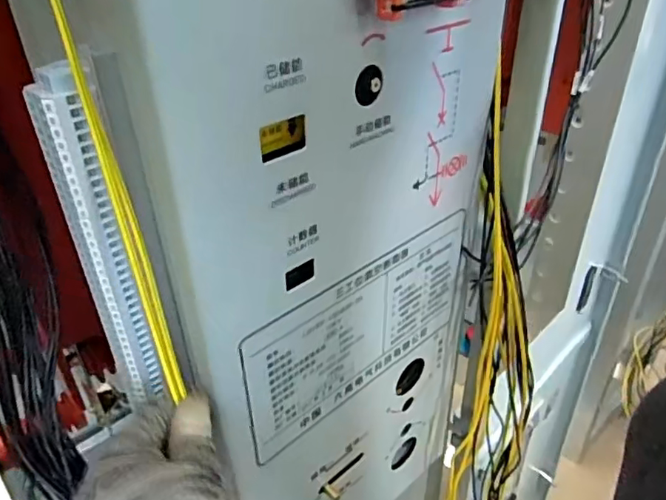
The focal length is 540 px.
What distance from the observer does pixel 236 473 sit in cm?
38.0

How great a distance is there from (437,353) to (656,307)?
146.3 centimetres

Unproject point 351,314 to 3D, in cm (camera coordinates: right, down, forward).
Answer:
(1.3, 4.8, 40.1)

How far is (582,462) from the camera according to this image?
5.307 feet

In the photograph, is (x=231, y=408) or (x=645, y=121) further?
(x=645, y=121)

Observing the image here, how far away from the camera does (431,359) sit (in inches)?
21.08

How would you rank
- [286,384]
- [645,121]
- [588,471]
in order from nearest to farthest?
1. [286,384]
2. [645,121]
3. [588,471]

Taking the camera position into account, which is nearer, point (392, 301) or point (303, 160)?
point (303, 160)

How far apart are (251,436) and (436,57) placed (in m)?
0.282

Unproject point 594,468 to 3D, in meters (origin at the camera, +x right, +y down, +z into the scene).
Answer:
(0.773, 0.646, 1.604)

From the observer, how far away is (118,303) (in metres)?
0.316

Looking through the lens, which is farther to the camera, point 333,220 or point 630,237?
point 630,237

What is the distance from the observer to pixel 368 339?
1.432 ft

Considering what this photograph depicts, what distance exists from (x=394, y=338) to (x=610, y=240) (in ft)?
2.177

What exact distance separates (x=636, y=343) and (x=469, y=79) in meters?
1.599

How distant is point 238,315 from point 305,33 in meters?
0.159

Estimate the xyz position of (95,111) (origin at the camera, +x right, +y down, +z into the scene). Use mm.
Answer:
(-114, -67, 261)

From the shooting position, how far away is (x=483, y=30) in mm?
369

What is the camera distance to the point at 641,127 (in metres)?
0.853

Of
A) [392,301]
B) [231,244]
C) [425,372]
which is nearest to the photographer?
[231,244]

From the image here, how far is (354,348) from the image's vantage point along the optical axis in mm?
425

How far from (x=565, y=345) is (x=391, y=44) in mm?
872

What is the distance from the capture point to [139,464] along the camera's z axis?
0.880ft
